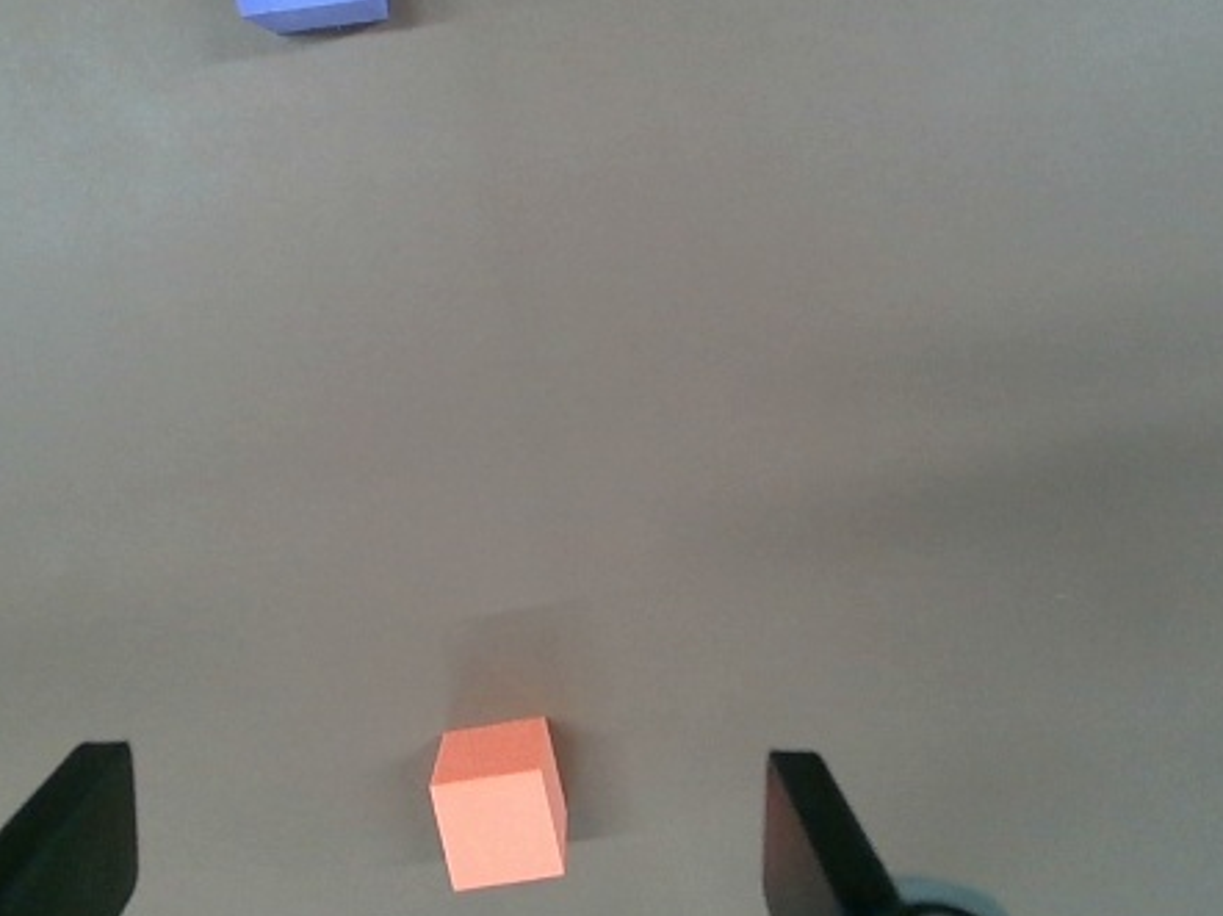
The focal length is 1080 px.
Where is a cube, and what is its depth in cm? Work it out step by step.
Location: (496, 779)
Edges: (486, 725), (512, 881)
Size in the image = √((512 − 486)² + (881 − 725)²) = 158 px
Real size ≈ 8.2 cm
Distance from the camera = focal length × real size / size in the image = 1080 × 8.2 / 158 = 56.1 cm
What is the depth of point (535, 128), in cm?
54.9
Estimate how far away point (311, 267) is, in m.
0.566
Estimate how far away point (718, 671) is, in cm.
60.2
